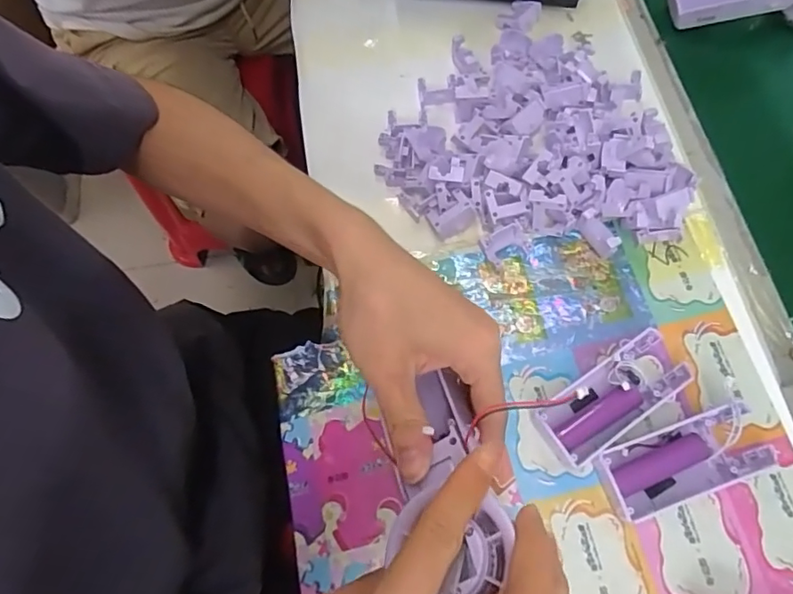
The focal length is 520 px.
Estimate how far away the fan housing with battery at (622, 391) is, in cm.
35.6
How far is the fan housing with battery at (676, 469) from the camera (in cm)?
34.4
